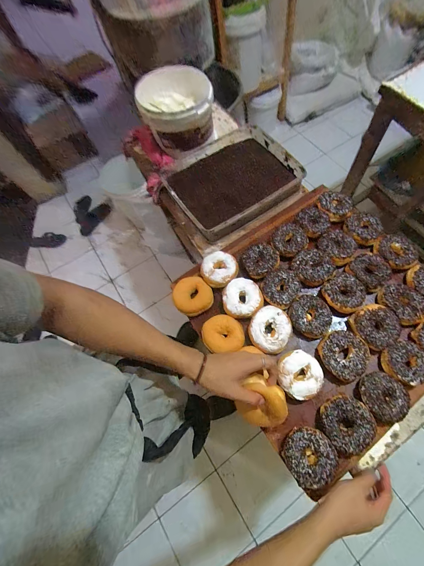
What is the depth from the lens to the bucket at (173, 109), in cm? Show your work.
Edges: (172, 65), (172, 154)
True size across the view ≈ 27.9 cm
Size in pixels = 154 - 65 = 89 px
Focal length ≈ 250 px
Depth = focal length * true size / size in pixels = 250 * 27.9 / 89 = 78.4 cm
